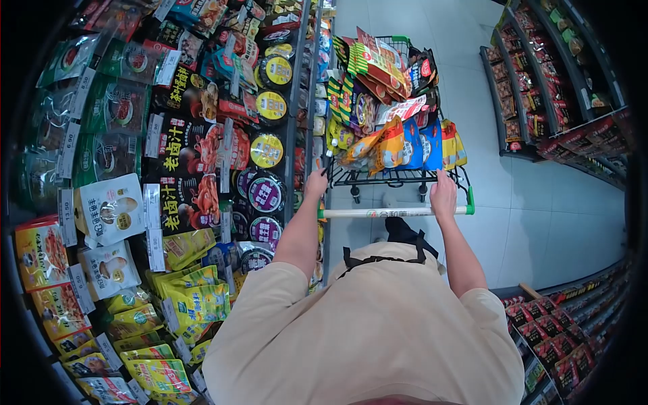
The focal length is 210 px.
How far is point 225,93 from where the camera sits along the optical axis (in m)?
0.66

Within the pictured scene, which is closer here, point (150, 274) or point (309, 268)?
point (309, 268)

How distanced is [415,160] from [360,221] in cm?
96.7

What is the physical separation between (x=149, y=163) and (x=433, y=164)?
2.772 ft

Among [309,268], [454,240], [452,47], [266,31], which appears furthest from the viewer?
[452,47]

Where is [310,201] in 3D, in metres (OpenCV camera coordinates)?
(-0.041, -0.001, 0.580)

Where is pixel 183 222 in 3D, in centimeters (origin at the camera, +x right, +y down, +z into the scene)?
(-39.4, 5.6, 47.7)

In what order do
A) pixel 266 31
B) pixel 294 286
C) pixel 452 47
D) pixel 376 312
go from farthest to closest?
pixel 452 47
pixel 266 31
pixel 294 286
pixel 376 312

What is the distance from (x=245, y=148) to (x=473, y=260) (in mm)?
920

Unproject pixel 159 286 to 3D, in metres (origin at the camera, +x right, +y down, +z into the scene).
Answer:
(-0.469, 0.238, 0.412)

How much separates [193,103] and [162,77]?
0.554 ft

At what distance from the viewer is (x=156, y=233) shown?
0.34 meters

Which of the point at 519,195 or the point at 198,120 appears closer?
the point at 198,120

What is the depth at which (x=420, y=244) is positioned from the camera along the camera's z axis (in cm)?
61.7

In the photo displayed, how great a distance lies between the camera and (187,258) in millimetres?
540

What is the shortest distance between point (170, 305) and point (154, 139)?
0.41 m

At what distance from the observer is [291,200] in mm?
1007

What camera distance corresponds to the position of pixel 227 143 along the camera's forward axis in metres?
0.59

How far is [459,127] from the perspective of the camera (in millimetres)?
1347

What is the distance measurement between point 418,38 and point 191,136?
1.98m

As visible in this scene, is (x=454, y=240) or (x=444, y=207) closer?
(x=454, y=240)

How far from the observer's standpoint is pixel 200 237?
1.858 ft

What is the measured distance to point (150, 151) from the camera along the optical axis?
1.073 ft
